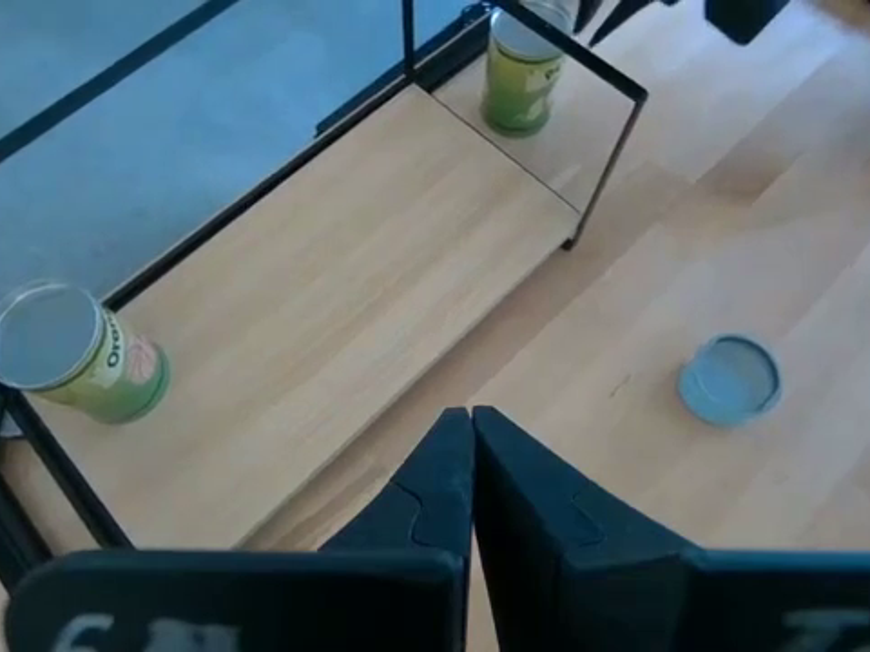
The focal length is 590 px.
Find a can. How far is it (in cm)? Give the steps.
Pixel: (64, 352)
Endpoints: (58, 401), (97, 301)
Apparent size = √((97 − 58)² + (401 − 301)²) = 107 px
Physical size ≈ 6.4 cm
Distance = focal length × physical size / apparent size = 590 × 6.4 / 107 = 35.3 cm
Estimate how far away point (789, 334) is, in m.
0.478
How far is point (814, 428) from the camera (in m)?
0.449
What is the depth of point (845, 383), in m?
0.462
